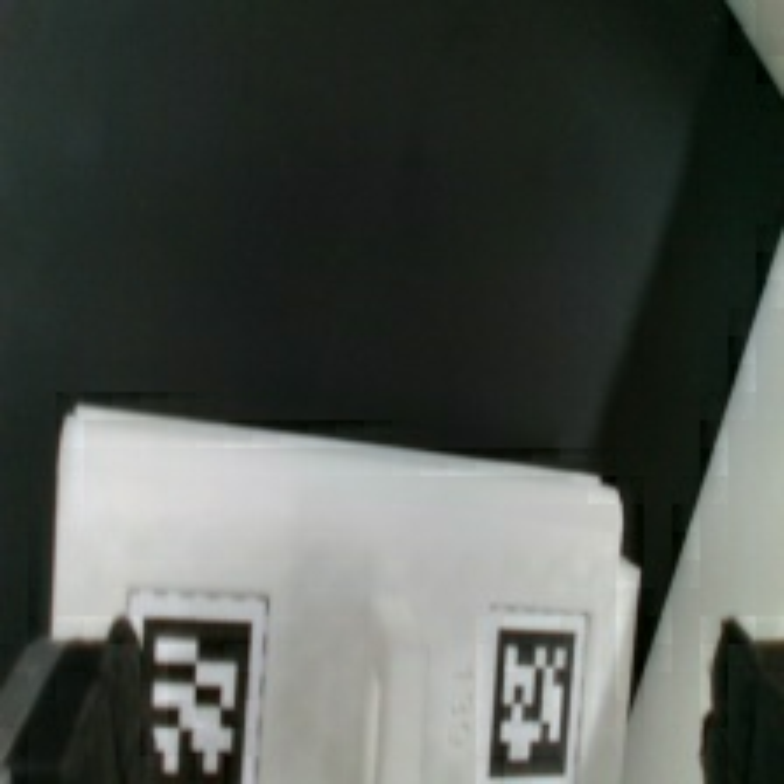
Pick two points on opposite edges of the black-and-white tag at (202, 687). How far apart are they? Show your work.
Physical size: about 2.0 cm
Endpoints: (152, 687), (260, 687)
Size in pixels = 260 - 152 = 108 px
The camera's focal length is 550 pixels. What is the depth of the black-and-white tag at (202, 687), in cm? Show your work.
Depth = focal length * physical size / size in pixels = 550 * 2.0 / 108 = 10.2 cm
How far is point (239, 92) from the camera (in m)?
0.114
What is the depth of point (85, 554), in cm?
10.1
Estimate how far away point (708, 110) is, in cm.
14.5
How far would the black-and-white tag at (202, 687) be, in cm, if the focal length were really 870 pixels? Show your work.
Depth = focal length * physical size / size in pixels = 870 * 2.0 / 108 = 16.1 cm
